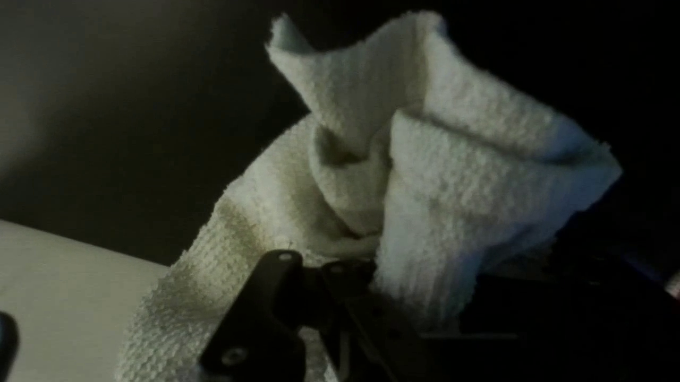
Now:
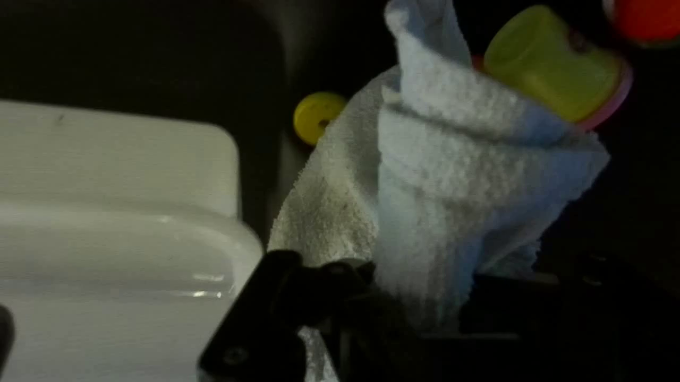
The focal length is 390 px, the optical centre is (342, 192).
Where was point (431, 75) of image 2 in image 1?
moved
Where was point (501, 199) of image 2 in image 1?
moved
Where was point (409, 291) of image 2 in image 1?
moved
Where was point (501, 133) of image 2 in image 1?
moved
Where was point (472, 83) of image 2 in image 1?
moved
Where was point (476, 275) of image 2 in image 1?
moved
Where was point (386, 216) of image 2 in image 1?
moved
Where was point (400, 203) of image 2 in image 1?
moved
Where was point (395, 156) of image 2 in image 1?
moved
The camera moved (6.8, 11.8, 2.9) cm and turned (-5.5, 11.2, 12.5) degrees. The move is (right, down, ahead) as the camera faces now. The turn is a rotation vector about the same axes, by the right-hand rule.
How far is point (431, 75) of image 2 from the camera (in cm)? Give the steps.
Same point in image 1: it moved, so can't triangulate
Depth ≈ 11.2 cm
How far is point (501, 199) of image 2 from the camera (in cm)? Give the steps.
Same point in image 1: it moved, so can't triangulate
Depth ≈ 11.0 cm
